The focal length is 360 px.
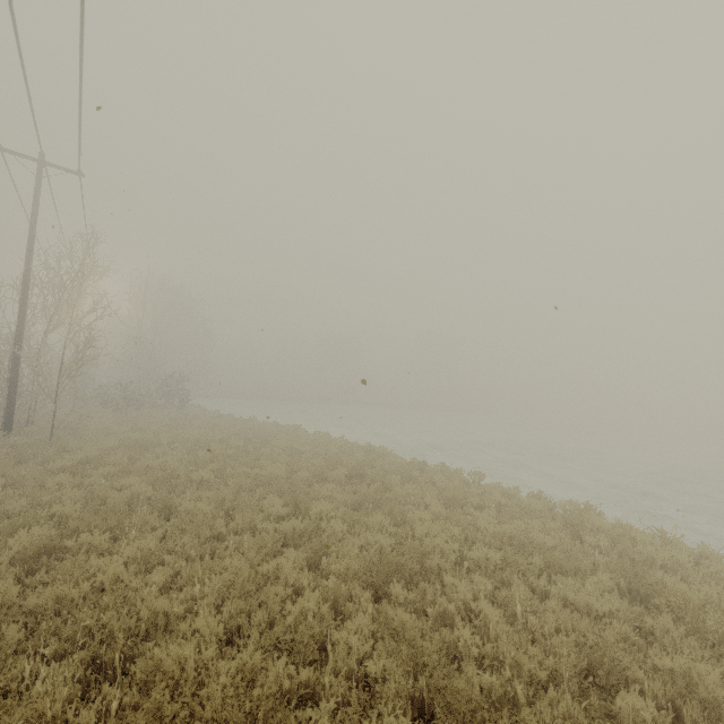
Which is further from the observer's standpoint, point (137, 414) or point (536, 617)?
point (137, 414)

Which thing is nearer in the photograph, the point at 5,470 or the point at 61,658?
the point at 61,658

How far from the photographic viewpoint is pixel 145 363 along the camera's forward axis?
31.5 m

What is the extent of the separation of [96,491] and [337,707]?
8.01 metres

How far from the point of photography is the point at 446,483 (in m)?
12.0

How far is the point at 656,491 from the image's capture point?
48.5ft

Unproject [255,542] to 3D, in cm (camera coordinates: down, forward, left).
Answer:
(326, 653, 193)

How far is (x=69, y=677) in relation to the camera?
12.1 ft

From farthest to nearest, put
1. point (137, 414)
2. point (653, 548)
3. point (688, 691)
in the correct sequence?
point (137, 414), point (653, 548), point (688, 691)

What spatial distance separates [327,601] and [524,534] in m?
4.65

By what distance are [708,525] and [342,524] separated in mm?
11591

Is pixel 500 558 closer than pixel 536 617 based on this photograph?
No

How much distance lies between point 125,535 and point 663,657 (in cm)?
863

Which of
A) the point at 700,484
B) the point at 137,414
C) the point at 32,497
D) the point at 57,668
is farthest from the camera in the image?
the point at 137,414

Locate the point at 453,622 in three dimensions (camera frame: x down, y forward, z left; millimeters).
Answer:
(3782, 5250, -1321)

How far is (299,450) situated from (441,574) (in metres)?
10.9

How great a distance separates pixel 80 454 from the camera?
11883 mm

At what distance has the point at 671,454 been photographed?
89.1 feet

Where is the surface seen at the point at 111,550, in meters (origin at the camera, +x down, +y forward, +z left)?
(3.26, 6.27, 4.34)
